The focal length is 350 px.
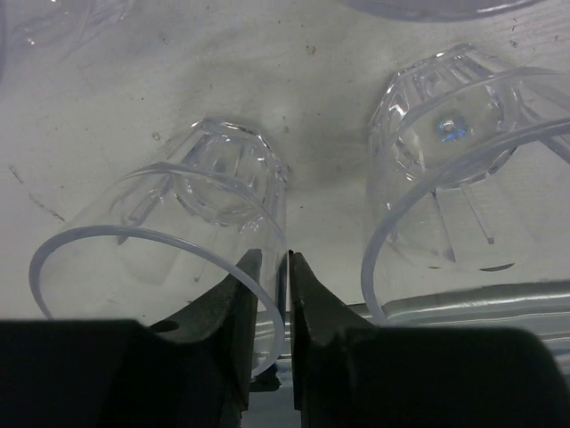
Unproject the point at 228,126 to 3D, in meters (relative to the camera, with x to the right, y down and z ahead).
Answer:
(-0.029, -0.043, 0.163)

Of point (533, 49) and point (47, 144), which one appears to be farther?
point (47, 144)

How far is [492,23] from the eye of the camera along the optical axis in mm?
127

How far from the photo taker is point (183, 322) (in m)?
0.08

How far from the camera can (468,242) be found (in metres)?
0.19

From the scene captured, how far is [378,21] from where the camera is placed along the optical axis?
130mm

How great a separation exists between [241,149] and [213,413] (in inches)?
4.65

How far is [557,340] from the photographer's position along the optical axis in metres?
0.23

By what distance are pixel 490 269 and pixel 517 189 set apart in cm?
5.7

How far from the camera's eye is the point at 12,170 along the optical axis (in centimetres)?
19.4

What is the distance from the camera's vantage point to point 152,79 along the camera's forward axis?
153 mm

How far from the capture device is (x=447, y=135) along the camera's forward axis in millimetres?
155

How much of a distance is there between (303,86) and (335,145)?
3.1cm

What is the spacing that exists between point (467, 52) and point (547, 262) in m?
0.13

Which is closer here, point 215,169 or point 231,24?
point 231,24

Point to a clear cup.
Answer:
(177,223)

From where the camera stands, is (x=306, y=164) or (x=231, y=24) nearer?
(x=231, y=24)

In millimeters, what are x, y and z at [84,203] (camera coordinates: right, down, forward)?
(-123, -8, 205)
